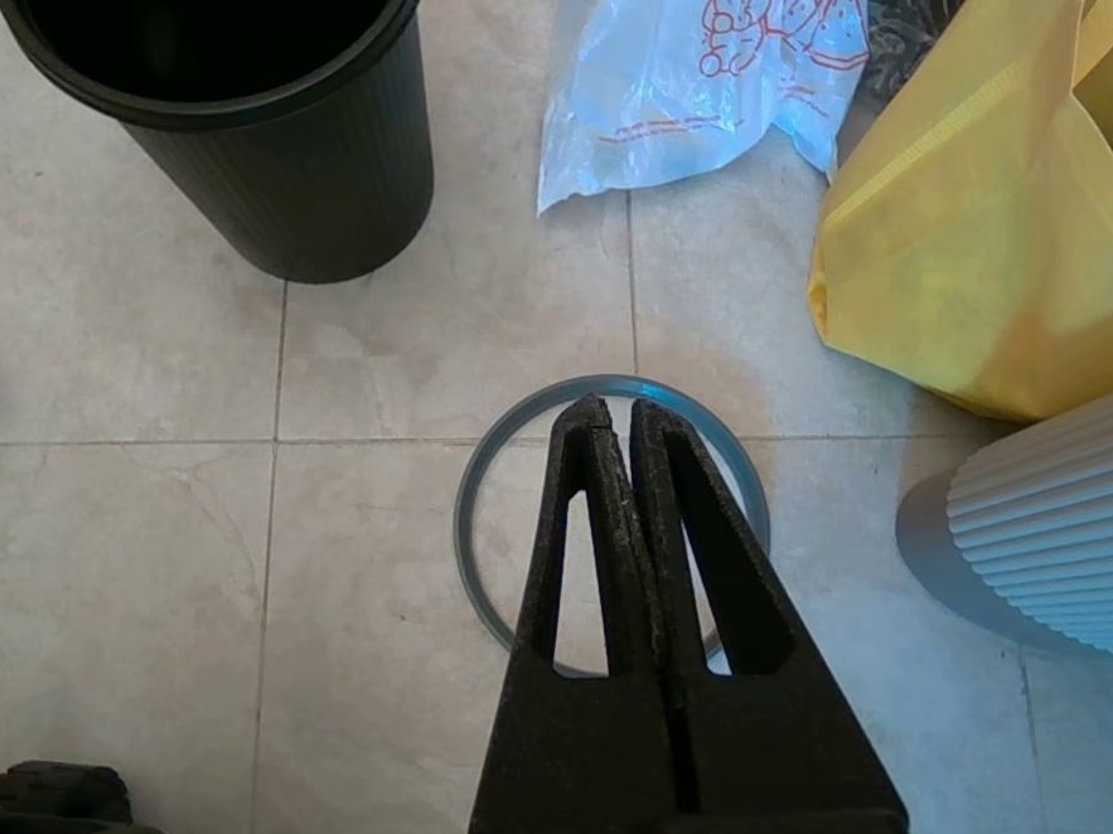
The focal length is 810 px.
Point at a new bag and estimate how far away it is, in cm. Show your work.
Pixel: (685, 88)
Opposite edges: (548, 107), (850, 107)
Span in the image = 850 - 548 = 302 px
Physical span ≈ 25.6 cm
Distance from the camera = focal length · physical span / span in the image = 810 · 25.6 / 302 = 68.7 cm
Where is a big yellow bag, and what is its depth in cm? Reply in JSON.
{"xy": [962, 252], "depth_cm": 54.8}
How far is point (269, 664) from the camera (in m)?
0.635
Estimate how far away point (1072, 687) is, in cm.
65.4
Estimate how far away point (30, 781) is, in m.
0.514
